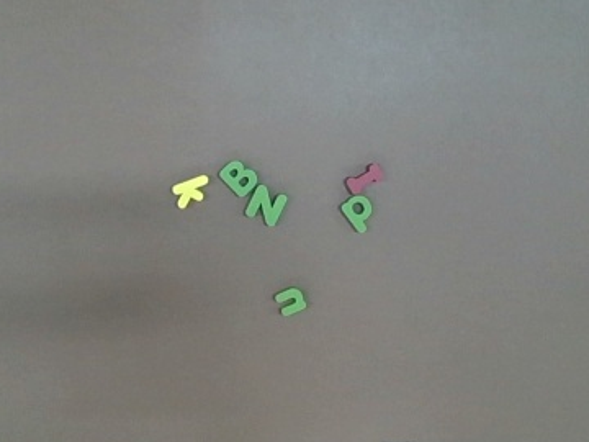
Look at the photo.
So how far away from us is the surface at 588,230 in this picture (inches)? 24.0in.
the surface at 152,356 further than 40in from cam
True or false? False.
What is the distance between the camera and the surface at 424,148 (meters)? 0.583m.
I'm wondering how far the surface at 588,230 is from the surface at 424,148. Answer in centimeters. 17.4cm.
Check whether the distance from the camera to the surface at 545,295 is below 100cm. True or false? True.
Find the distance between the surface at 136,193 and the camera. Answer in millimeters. 567mm.
